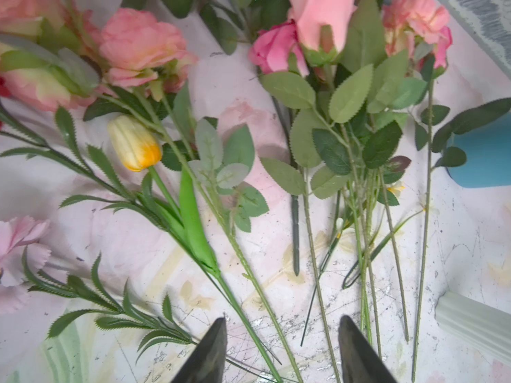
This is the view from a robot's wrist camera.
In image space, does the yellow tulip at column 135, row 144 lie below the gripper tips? No.
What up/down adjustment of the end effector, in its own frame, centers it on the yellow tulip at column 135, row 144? It's 41 mm up in the gripper's frame.
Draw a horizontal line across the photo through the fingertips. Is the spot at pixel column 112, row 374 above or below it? In the photo, the spot at pixel column 112, row 374 is below the fingertips.
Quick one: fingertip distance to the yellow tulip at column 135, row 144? 177 mm away.
